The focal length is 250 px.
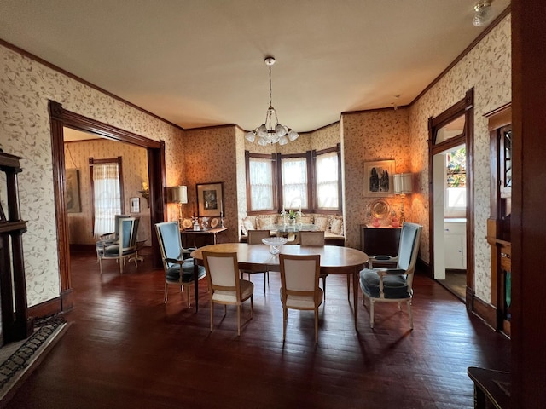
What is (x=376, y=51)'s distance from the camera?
288 cm

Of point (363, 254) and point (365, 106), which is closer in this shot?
point (363, 254)

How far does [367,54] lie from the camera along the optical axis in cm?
294

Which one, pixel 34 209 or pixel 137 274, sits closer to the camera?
pixel 34 209

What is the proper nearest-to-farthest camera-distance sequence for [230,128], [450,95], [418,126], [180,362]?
[180,362] → [450,95] → [418,126] → [230,128]

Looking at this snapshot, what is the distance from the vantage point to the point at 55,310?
3047 mm

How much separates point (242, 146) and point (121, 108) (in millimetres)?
2628

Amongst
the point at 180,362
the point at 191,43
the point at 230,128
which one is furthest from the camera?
the point at 230,128

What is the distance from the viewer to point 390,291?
2.59 metres

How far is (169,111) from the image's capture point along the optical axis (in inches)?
184

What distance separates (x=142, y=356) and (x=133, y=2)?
10.0 ft

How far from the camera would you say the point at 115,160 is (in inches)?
264

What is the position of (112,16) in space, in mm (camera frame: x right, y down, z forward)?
(-1431, -1674, 2219)

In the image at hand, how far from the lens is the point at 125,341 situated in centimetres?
250

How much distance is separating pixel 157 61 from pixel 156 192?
8.86 feet

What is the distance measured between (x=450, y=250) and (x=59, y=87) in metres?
6.32

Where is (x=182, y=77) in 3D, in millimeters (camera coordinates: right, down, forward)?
(-1235, -1733, 3389)

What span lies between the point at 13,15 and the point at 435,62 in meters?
4.47

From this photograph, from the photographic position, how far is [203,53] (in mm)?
2824

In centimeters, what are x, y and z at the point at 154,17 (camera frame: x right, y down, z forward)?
(-107, -169, 225)

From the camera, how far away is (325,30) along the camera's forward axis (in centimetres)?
248

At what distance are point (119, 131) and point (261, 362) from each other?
3955 millimetres

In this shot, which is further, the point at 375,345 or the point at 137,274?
the point at 137,274
